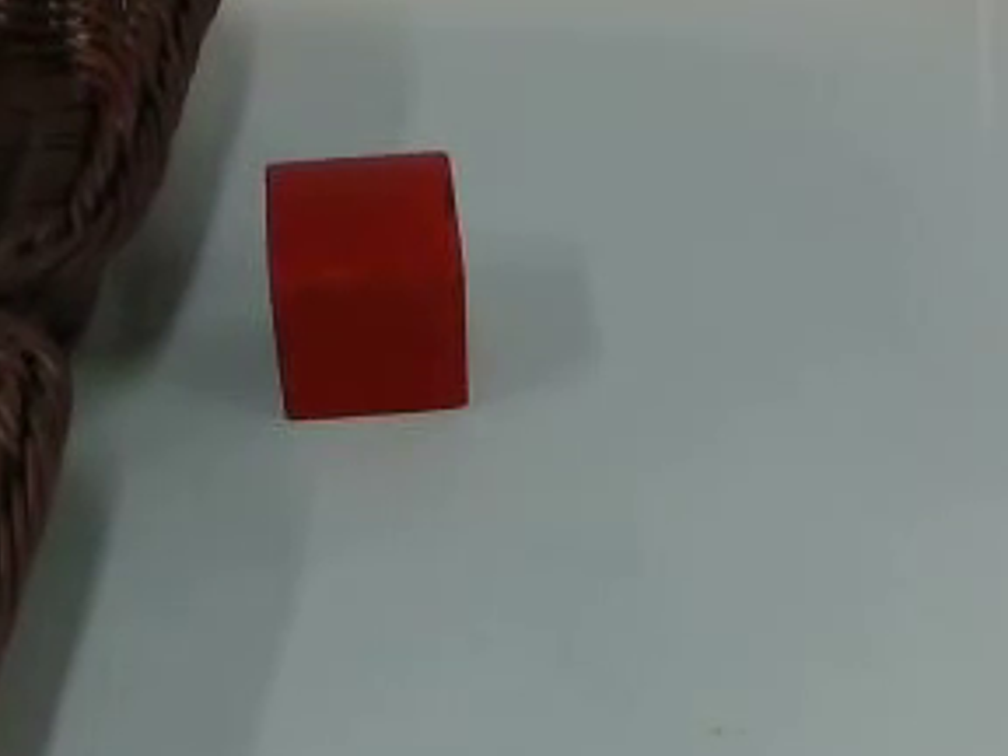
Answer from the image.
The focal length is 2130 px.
breadth of the red cube: 1.9 in
the red cube depth from viewpoint: 21.2 in
